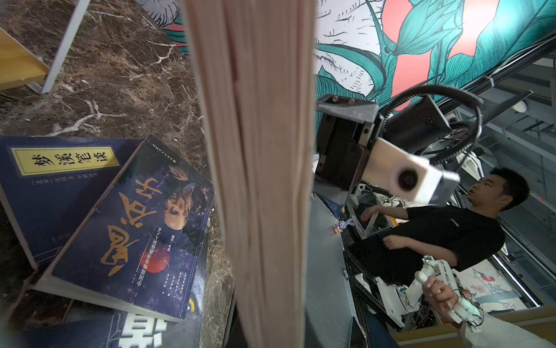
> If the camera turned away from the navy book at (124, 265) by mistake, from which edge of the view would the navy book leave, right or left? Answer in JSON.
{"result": "left"}
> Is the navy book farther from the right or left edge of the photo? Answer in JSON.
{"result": "right"}
